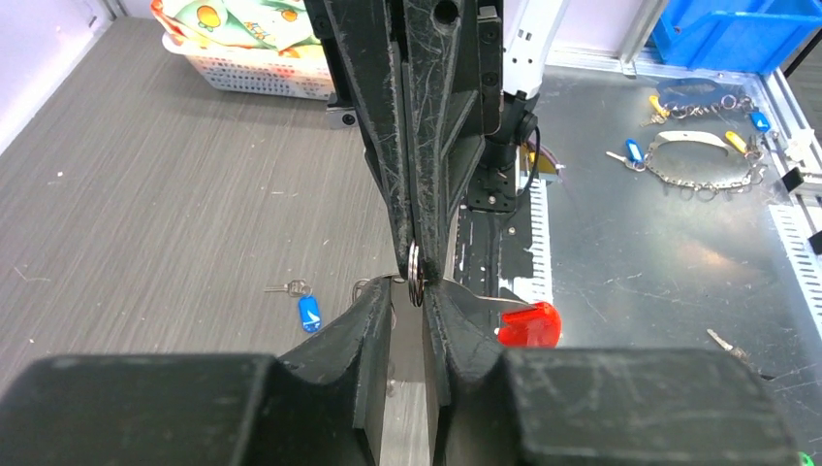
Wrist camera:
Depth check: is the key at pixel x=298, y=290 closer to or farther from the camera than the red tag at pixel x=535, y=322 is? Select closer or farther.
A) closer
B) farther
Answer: B)
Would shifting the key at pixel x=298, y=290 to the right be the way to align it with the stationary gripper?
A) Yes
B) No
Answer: A)
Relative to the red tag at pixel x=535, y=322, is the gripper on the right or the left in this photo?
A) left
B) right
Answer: A)
